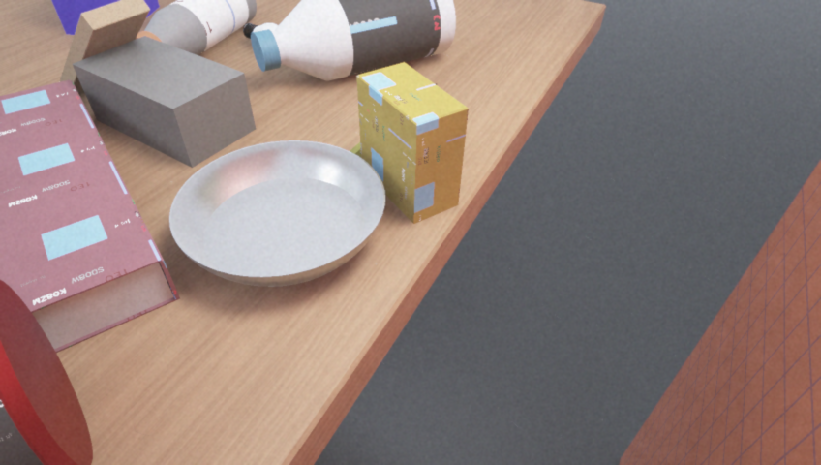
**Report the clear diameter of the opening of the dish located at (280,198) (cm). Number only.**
11.6

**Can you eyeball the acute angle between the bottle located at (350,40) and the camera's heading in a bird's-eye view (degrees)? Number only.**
58

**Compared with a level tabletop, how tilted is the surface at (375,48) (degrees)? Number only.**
85

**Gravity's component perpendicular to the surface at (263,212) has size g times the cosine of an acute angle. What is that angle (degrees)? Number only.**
0

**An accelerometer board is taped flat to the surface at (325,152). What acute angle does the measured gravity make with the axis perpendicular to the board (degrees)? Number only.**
70

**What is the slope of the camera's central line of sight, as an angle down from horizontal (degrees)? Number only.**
43

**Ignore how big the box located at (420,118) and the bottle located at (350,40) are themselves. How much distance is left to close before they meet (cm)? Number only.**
10.3

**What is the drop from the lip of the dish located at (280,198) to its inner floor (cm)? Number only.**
2.0

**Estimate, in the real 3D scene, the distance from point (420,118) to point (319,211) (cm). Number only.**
8.8

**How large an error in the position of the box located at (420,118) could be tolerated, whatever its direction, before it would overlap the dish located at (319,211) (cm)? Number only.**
0.9

